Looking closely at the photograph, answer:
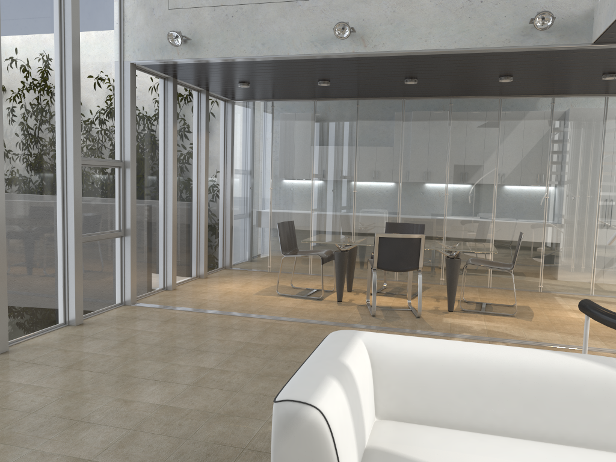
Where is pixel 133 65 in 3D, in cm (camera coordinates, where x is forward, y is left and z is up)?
(584, 191, 181)

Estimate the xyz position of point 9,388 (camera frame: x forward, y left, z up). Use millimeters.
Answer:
(3614, 2023, -1066)

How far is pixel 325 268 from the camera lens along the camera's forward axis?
8.26 m

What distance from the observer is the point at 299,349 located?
15.2 ft

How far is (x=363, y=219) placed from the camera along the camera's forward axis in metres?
8.01

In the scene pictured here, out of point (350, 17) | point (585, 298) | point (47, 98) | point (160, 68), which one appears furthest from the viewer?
point (585, 298)

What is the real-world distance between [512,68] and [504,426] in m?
4.40

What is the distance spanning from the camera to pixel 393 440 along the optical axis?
7.30 feet

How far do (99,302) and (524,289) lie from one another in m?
5.56

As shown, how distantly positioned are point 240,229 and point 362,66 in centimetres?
375

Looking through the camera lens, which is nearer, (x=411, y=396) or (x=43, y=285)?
(x=411, y=396)

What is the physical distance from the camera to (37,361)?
13.6 feet

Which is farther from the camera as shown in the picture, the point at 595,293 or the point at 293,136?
the point at 293,136

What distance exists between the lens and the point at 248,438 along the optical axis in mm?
2999

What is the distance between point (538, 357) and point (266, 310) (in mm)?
3917

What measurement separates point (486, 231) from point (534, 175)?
997 mm

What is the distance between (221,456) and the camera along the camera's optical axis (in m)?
2.80

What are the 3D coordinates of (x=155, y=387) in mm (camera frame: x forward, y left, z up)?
(3706, 1059, -1084)

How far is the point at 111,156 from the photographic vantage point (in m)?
5.74

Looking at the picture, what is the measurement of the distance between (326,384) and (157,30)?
4.86 metres

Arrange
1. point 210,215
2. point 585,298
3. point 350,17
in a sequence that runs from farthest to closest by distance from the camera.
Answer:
point 210,215
point 585,298
point 350,17

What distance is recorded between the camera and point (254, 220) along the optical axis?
8.49 metres

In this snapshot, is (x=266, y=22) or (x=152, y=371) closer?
(x=152, y=371)
